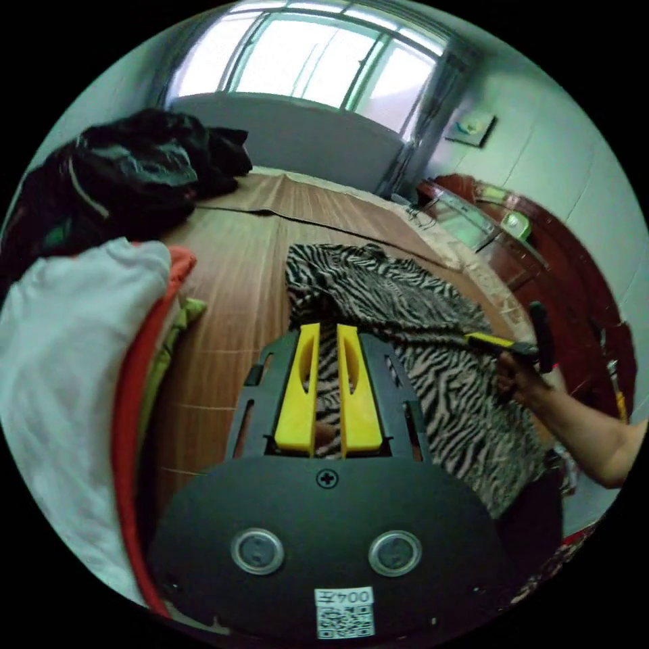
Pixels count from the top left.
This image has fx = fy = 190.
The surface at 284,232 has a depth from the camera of 18.6 inches.
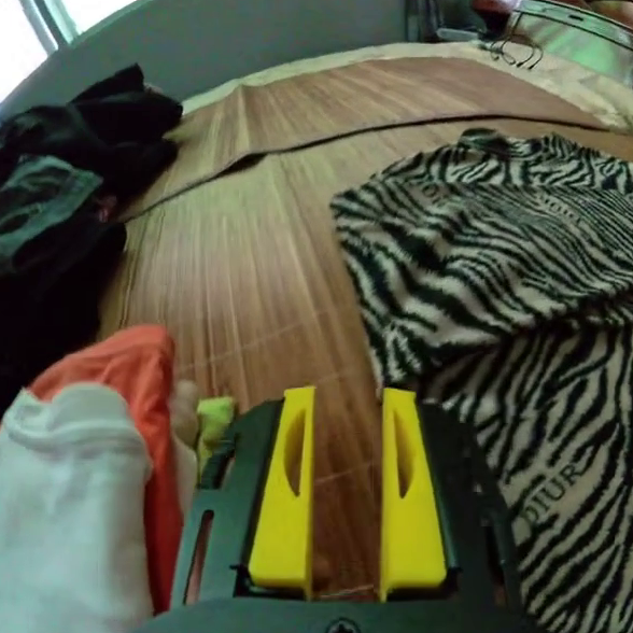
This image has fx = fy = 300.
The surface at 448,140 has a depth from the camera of 16.8 inches.
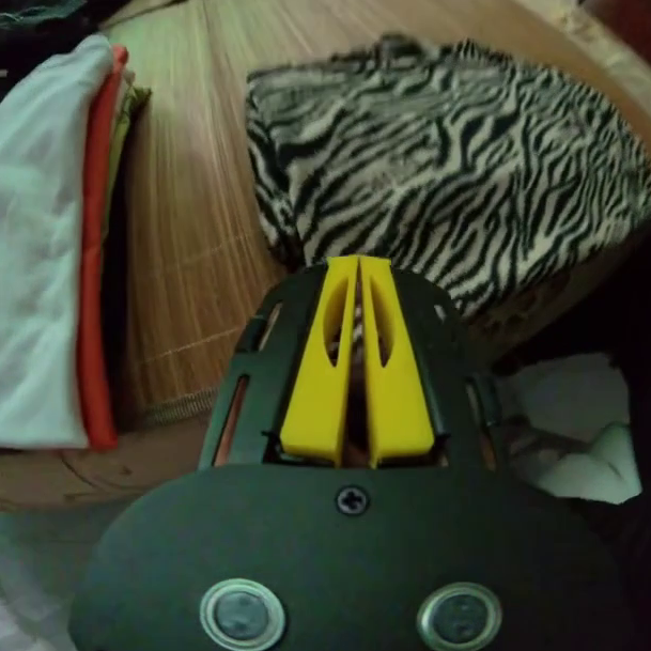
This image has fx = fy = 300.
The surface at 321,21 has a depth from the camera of 13.6 inches.
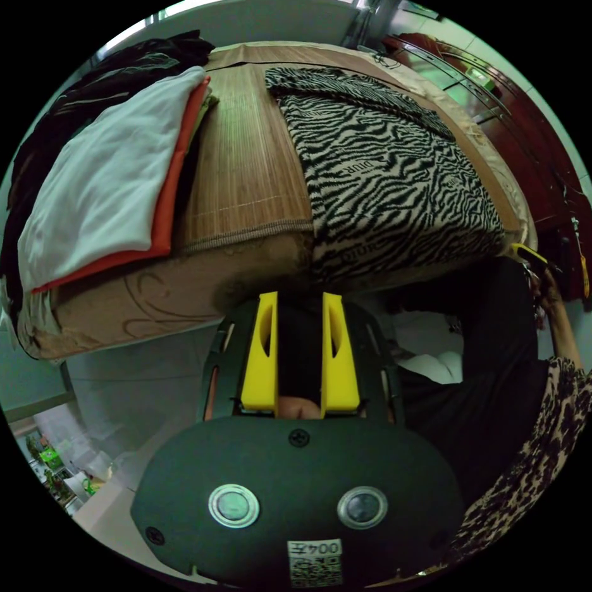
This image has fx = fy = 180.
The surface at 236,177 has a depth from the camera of 8.9 inches.
